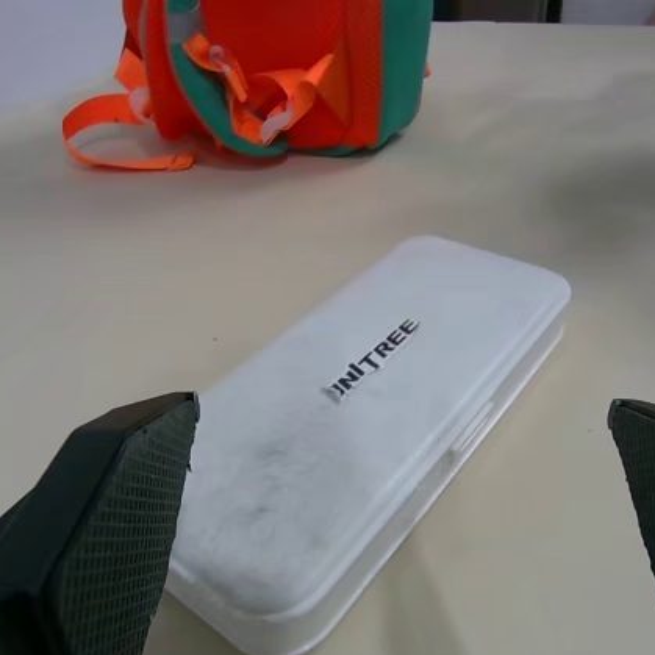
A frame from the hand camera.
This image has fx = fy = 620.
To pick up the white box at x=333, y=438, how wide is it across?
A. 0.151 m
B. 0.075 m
B
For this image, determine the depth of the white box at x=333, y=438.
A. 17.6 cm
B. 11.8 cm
A
